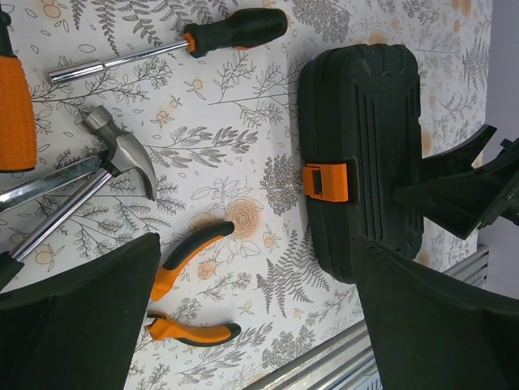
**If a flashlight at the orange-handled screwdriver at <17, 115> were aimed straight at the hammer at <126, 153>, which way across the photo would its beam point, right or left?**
right

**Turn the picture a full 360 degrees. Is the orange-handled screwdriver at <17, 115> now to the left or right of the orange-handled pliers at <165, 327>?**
left

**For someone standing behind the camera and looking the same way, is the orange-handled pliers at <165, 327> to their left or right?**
left

